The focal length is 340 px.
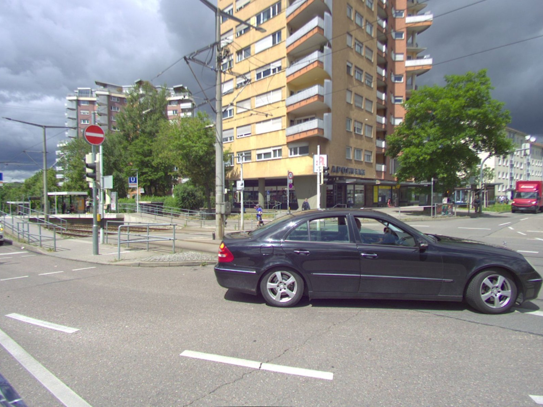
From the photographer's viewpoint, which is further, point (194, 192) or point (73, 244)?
point (194, 192)

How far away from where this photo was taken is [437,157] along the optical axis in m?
29.7

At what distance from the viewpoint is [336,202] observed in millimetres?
34288

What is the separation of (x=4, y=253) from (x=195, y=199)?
102 ft

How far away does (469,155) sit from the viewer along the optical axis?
25468mm

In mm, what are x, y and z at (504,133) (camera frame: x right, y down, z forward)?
(16960, -4967, 25514)

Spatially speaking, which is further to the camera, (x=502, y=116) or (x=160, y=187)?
(x=160, y=187)

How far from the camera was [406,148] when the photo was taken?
28.4m

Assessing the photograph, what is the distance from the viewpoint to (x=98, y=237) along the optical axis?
16818 mm

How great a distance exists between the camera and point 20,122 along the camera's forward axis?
3095cm

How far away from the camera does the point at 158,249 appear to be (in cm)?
1162

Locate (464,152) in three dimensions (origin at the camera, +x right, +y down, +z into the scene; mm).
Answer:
(14473, -3749, 26171)

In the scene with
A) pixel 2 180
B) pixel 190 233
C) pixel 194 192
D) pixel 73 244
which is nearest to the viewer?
pixel 73 244

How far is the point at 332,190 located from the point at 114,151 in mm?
46449

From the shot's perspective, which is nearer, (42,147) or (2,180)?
(2,180)

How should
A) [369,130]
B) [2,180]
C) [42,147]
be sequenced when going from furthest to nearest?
[369,130] → [42,147] → [2,180]

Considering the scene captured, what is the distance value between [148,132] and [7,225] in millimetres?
48392

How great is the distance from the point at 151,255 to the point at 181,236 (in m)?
6.36

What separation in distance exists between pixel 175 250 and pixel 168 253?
100cm

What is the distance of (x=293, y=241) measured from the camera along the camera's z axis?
16.1 ft

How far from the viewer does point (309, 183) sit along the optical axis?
1280 inches

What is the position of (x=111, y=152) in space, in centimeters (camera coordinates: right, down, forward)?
(-3127, -969, 6496)

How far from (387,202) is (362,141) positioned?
29.1 ft
